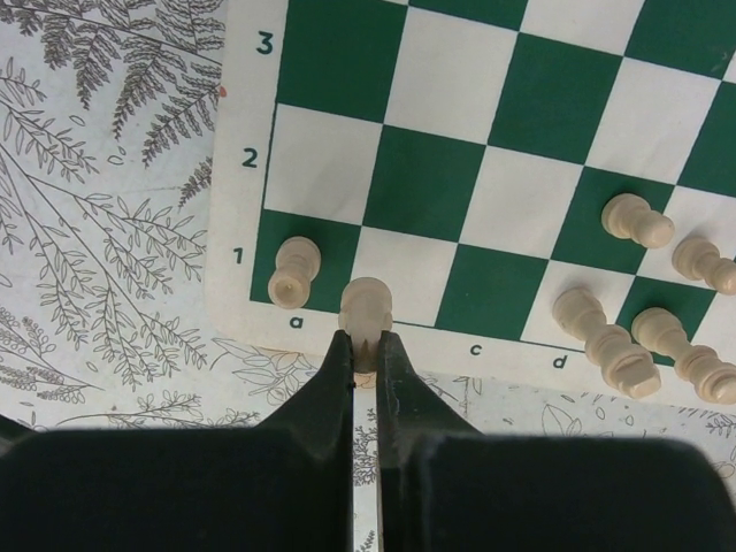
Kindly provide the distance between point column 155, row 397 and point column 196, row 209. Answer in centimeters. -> About 8.7 cm, straight-line.
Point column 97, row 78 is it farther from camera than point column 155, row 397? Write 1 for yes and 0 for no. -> 0
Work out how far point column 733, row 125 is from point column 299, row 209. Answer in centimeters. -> It comes to 15.7 cm.
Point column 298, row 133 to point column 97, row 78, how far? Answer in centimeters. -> Roughly 6.7 cm.
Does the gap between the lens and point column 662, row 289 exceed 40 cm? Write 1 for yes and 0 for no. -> 0
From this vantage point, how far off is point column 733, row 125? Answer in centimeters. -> 17.3 cm.
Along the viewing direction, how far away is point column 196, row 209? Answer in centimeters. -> The camera is 18.1 cm from point column 196, row 209.
